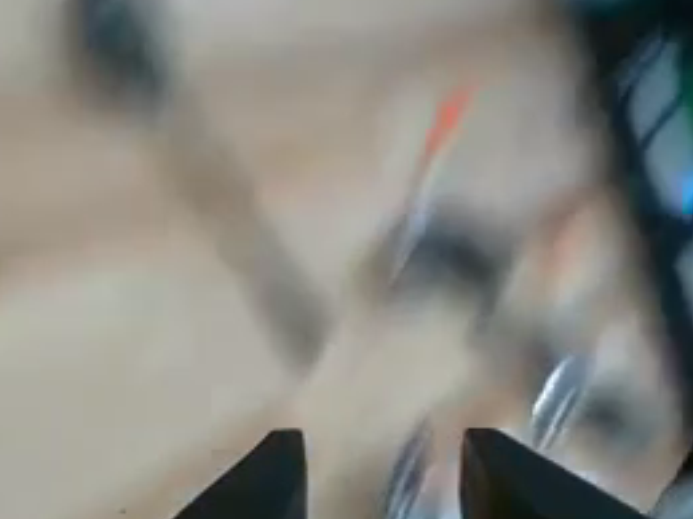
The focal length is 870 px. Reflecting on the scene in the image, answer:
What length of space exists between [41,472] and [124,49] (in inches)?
6.97

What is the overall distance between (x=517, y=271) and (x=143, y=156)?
297 millimetres

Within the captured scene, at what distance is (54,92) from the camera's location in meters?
0.336

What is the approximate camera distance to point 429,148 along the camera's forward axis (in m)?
0.525

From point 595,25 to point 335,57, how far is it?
32.9 cm

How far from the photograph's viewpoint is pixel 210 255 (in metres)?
0.379

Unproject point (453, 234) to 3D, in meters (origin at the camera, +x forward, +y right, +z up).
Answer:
(0.528, 0.063, 0.015)

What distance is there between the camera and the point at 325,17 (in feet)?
1.557

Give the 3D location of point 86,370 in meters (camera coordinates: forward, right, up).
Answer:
(0.321, -0.098, -0.042)

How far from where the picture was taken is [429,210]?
513 mm

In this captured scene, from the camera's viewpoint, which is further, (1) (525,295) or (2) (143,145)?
(1) (525,295)

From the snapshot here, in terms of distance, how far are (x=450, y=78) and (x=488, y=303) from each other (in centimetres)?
14.3

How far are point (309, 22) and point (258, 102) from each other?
69 millimetres

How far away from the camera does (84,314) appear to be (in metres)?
0.325

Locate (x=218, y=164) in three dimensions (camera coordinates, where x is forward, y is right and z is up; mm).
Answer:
(393, -59, 42)

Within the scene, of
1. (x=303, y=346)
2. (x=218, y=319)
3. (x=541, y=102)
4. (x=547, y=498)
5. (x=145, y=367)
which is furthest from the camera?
(x=541, y=102)

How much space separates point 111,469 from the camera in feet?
1.052

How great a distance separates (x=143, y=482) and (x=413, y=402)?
7.10 inches

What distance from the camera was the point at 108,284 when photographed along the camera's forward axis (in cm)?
33.6

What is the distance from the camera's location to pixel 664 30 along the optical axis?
0.690 meters

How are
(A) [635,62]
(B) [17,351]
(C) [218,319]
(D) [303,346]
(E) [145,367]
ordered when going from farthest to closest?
1. (A) [635,62]
2. (D) [303,346]
3. (C) [218,319]
4. (E) [145,367]
5. (B) [17,351]

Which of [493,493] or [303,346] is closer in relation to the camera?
[493,493]
